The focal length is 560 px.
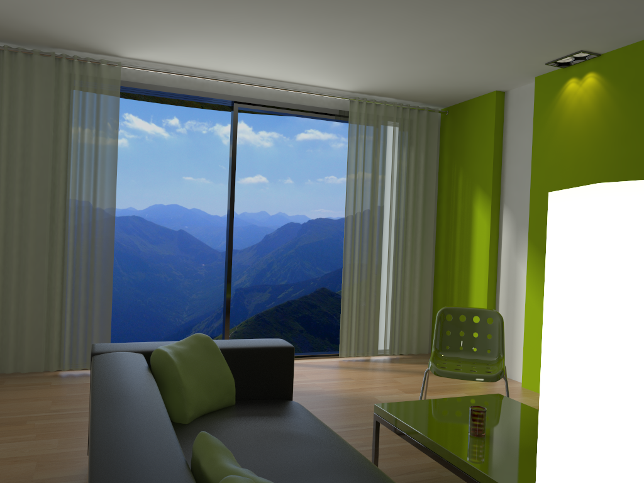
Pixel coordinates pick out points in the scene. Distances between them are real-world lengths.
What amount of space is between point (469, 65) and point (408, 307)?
2467 millimetres

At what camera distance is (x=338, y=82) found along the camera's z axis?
16.9 ft

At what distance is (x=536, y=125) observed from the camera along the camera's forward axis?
4.70 meters

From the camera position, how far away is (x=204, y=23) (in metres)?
3.82

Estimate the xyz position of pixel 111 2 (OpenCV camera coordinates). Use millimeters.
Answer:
(-1334, -1513, 3526)

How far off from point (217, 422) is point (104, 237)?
9.06 ft

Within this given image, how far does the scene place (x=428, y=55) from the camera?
168 inches

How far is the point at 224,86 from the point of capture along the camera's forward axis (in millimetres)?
5128

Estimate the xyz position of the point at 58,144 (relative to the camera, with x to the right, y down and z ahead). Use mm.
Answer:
(-2132, -780, 4507)

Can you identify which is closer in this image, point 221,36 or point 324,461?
point 324,461

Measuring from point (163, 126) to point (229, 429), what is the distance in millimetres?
9502

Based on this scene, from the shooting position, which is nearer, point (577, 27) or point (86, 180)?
point (577, 27)

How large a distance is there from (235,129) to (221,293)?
6635mm

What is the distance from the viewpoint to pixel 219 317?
37.3 ft

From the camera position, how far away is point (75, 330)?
15.1 feet

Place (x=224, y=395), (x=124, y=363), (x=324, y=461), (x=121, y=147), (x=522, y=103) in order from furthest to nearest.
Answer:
(x=121, y=147) → (x=522, y=103) → (x=224, y=395) → (x=124, y=363) → (x=324, y=461)

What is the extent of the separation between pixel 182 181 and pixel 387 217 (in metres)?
6.50

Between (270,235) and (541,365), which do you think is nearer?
(541,365)

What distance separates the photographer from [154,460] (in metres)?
1.40

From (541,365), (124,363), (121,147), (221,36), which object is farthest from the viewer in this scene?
(121,147)

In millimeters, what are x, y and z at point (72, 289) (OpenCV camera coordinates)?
(-2055, 397, 4597)

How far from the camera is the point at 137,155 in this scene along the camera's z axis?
10.7 metres

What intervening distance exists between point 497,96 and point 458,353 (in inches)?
103
